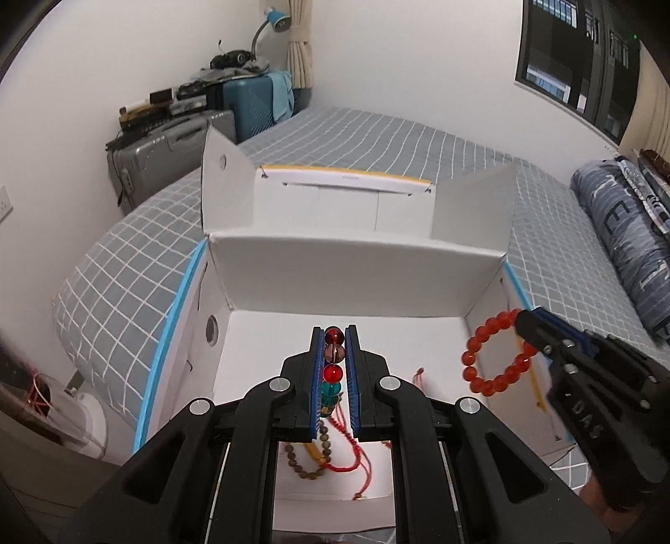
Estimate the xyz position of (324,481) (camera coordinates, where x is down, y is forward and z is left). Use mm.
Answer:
(196, 184, 8)

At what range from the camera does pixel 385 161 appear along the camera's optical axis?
764mm

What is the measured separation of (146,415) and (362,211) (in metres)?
0.43

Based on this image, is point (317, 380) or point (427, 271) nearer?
point (317, 380)

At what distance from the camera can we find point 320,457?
196 millimetres

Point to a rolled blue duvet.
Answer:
[624, 238]

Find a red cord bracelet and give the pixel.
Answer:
(349,451)

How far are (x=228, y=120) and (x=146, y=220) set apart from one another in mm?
555

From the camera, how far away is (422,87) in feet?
2.90

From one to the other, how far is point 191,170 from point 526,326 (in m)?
0.88

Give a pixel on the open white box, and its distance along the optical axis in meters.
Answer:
[356, 275], 0.270 meters

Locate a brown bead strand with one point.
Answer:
[307,465]

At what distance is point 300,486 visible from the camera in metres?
0.18

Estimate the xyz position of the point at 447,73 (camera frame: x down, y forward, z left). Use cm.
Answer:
(-89.0, 79.0, -50.7)

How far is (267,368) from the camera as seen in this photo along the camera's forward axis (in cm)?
26.3

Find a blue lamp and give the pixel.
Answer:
[274,21]

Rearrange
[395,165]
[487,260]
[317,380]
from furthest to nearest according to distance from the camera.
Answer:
[395,165] → [487,260] → [317,380]

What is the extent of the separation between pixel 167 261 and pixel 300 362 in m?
0.37

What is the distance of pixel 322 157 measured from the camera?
29.06 inches

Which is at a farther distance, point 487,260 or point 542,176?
point 542,176

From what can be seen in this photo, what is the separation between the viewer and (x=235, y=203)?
319 millimetres

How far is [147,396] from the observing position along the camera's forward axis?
0.398ft

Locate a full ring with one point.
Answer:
[496, 356]
